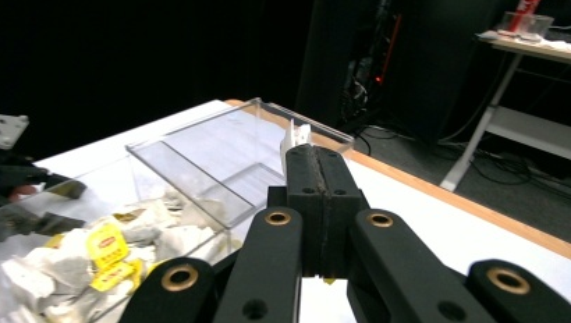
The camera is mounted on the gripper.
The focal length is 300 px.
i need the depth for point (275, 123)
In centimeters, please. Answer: That's 41.5 centimeters.
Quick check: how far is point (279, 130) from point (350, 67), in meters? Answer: Just about 1.507 meters.
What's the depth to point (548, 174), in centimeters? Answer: Roughly 175.3 centimeters from the viewpoint.
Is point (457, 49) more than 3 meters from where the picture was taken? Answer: No
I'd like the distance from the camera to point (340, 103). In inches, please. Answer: 68.7 inches, roughly.
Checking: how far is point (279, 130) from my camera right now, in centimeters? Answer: About 41.6 centimeters.
